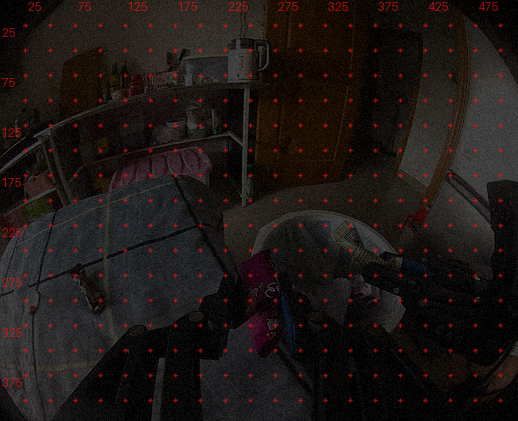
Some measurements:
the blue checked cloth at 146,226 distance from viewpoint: 11.4 in
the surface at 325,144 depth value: 50.8 in
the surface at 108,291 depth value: 7.6 in
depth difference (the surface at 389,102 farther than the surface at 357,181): 23.1 in
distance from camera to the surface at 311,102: 41.0 in
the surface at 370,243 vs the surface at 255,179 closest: the surface at 370,243
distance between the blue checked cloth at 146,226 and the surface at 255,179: 38.3 in
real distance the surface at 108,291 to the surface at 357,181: 75.4 in
